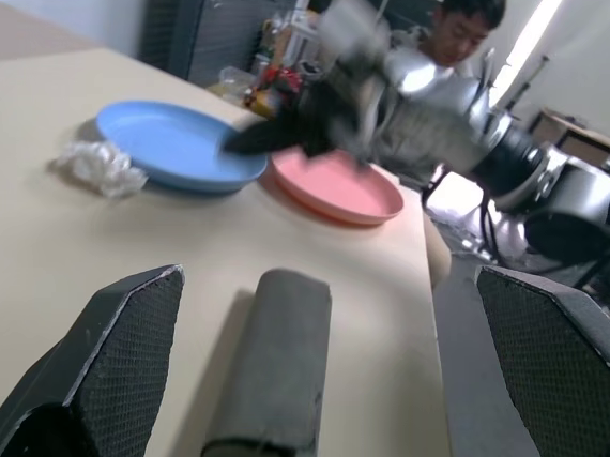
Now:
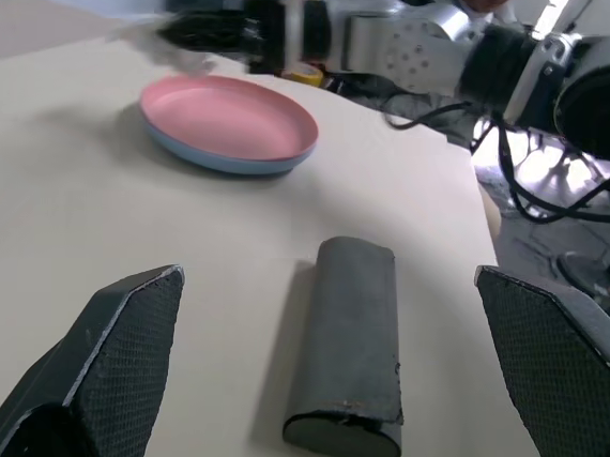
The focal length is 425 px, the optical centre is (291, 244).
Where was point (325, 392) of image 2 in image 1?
[245, 418]
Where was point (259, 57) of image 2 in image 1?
moved
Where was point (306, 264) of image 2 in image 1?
[246, 293]
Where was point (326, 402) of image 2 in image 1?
[245, 429]
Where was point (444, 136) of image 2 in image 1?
[397, 178]
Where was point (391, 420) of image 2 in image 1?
[305, 446]
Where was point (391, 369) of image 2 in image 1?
[310, 400]
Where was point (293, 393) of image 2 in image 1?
[215, 418]
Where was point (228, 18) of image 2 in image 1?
moved
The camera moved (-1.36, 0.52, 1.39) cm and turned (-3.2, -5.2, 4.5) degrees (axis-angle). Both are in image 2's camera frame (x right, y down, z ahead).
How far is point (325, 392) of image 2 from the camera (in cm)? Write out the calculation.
In image 1: (245, 418)
Lens distortion: small
Without the rotation = (245, 418) rotated by (3.2, 5.2, -4.5) degrees = (297, 392)
Shift in x = 297 - 325 = -28 px
Pixels from centre = 297 - 291 = 6 px
Depth = (focal length * move right - pixels from centre * move ahead) / shift = (425 * (-1.36) - 6 * 1.39) / (-28) = (-578 - 8.34) / (-28) = -586.34 / (-28) = 20.9 cm
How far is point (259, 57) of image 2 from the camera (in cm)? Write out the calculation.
In image 1: it moved, so can't triangulate
Estimated depth: about 34.8 cm
